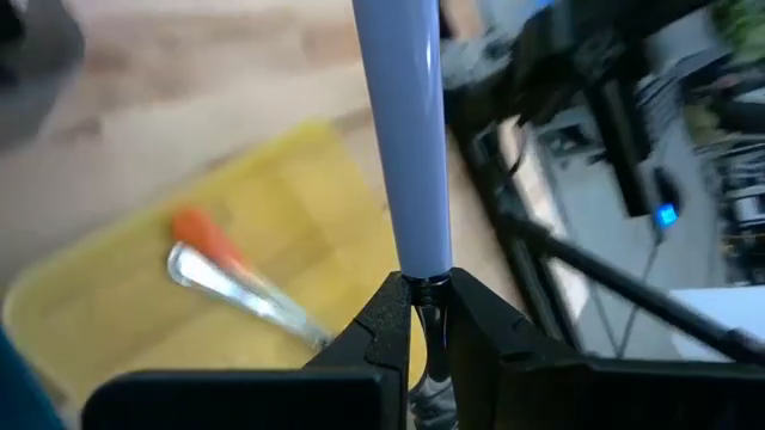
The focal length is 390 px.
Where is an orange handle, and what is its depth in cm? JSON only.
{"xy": [197, 232], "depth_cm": 24.4}
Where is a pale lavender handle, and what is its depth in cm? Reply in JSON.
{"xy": [404, 127], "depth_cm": 7.7}
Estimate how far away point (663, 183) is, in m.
0.830
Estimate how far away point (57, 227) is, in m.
0.200
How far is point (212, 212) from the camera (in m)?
0.254
